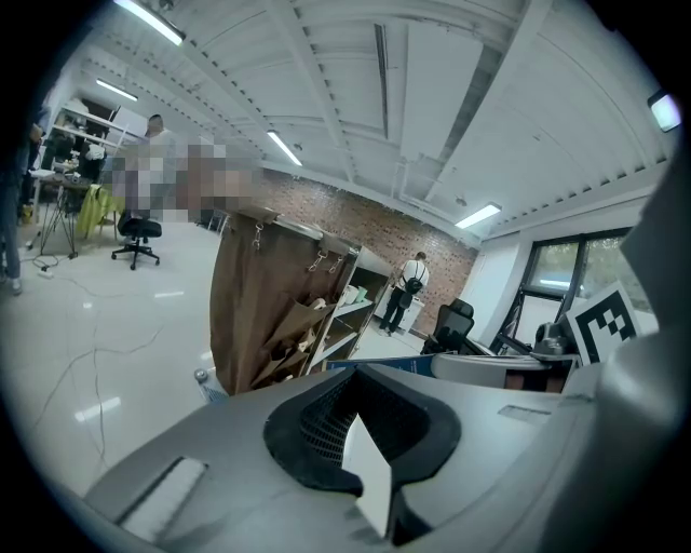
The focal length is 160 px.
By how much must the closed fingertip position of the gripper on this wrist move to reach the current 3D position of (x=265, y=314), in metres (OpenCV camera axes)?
(-0.214, 0.038, 0.266)

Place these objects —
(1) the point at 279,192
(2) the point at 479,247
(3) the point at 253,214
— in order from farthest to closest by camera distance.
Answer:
(1) the point at 279,192 → (2) the point at 479,247 → (3) the point at 253,214

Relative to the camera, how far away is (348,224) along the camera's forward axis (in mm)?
3521

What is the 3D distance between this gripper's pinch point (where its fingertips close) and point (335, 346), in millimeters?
953

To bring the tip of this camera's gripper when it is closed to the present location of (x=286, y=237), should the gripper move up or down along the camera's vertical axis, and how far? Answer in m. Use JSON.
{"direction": "up", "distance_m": 0.144}

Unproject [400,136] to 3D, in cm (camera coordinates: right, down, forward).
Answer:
(62.5, -170.0, 154.2)

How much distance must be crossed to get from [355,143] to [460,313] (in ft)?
10.214

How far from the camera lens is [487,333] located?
2.043m

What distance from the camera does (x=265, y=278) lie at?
34.7 cm

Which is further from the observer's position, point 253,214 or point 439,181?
point 439,181

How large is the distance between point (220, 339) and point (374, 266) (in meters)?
0.761

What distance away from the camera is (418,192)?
2836mm

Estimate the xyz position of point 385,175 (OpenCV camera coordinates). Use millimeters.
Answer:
(760, -2050, 2895)

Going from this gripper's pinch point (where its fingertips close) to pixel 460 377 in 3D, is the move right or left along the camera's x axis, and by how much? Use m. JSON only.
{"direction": "right", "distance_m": 0.091}

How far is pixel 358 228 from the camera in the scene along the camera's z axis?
348.5 centimetres

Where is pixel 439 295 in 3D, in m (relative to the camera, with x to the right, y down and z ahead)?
(2.030, 0.383, 3.306)

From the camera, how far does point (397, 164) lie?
2.108 metres

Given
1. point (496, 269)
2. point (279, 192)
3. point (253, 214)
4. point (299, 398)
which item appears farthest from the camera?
point (279, 192)

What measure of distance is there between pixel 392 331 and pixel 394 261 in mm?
1449

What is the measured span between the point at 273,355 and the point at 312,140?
12.229ft

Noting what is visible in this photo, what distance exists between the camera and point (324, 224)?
3.595 m

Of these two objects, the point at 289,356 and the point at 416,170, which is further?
the point at 416,170

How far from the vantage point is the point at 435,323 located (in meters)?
3.322

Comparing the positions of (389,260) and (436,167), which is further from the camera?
(389,260)

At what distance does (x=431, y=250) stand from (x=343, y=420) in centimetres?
376.0

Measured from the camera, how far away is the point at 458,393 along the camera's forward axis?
5.4cm

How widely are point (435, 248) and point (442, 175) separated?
1659 millimetres
